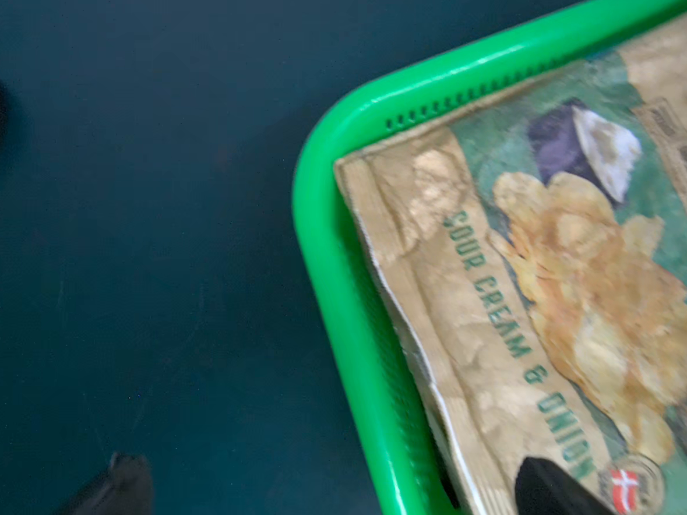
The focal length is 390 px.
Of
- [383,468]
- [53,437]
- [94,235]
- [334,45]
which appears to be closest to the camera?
[383,468]

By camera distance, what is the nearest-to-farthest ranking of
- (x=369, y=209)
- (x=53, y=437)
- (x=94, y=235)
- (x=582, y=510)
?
(x=582, y=510)
(x=369, y=209)
(x=53, y=437)
(x=94, y=235)

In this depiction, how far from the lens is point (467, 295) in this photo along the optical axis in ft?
0.625

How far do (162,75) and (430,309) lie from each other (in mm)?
294

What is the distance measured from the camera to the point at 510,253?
0.194 m

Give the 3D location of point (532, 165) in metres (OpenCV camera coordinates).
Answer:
(0.093, -0.043, 0.196)

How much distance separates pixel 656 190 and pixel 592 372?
0.085 metres

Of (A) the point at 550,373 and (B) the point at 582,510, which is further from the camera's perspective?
(A) the point at 550,373

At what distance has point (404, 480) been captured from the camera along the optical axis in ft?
0.565

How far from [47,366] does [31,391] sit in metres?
0.019

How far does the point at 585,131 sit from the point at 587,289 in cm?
7.2

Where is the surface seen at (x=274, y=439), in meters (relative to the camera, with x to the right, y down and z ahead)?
(-0.047, 0.115, 0.263)

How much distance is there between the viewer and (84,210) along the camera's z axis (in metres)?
0.306

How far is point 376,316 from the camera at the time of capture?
0.206 metres

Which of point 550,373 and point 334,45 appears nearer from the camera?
point 550,373

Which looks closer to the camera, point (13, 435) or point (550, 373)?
point (550, 373)

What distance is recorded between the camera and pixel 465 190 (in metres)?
0.198

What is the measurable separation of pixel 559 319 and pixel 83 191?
1.126 ft

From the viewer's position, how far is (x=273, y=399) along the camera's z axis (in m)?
0.269

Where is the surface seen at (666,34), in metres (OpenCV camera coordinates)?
(0.161, -0.104, 0.199)

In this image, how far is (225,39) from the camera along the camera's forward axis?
0.335m

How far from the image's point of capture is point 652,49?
197 millimetres

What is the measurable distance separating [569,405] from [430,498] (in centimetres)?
7.6
